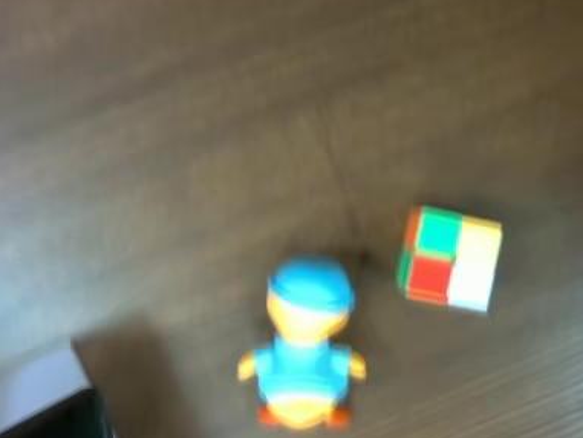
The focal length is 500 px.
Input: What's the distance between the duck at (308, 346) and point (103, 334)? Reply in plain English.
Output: Roughly 14.6 cm in a straight line.
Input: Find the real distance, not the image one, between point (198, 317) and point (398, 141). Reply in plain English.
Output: About 18.1 cm, straight-line.
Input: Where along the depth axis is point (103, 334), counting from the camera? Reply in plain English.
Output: About 35.4 cm from the camera.
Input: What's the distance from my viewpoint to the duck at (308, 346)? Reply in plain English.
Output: 30.3 cm or so.
